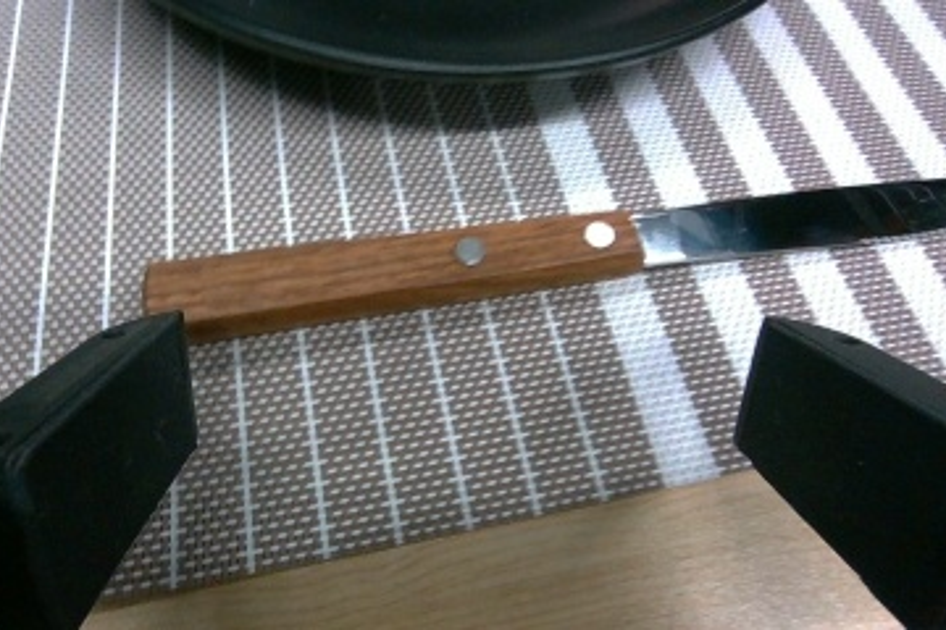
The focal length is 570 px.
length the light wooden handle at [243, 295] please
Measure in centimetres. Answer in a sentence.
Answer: The length of the light wooden handle at [243, 295] is about 9.6 cm.
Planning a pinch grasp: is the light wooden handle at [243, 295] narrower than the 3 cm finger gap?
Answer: Yes
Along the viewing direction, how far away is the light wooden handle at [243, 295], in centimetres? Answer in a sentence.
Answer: The camera sees the light wooden handle at [243, 295] at a depth of 10.5 cm.
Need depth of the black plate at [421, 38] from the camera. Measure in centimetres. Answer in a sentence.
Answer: Measured from the camera, the black plate at [421, 38] is 12.2 cm away.
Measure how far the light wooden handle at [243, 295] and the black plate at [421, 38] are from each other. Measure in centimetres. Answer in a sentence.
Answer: The estimated distance from the black plate at [421, 38] to the light wooden handle at [243, 295] is 6.7 cm.
